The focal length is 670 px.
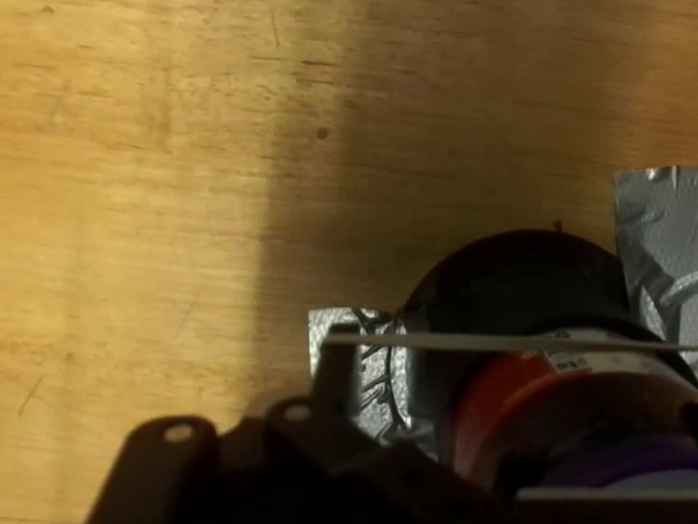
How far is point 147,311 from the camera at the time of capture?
0.820 ft

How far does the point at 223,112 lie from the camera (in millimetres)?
235

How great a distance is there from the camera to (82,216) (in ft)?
0.800

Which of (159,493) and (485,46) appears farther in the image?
(485,46)

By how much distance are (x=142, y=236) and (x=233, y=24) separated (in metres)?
0.080

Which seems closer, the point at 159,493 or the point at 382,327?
the point at 159,493

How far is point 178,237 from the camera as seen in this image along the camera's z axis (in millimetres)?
244

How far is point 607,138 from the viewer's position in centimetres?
23.1

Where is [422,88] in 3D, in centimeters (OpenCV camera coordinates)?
(2.6, -6.1, 23.0)

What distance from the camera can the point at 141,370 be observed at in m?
0.254

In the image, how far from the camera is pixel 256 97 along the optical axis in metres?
0.233

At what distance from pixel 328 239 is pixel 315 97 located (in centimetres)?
5.0

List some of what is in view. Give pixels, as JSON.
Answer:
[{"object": "thin pale rubber band", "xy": [457, 342]}]

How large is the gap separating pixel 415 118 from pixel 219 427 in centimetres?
13.6

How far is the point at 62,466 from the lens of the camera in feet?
0.860

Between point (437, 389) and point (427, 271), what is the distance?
0.140 ft

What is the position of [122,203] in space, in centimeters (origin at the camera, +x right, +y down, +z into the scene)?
(-7.9, -2.1, 24.2)

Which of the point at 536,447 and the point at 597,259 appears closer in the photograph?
the point at 536,447
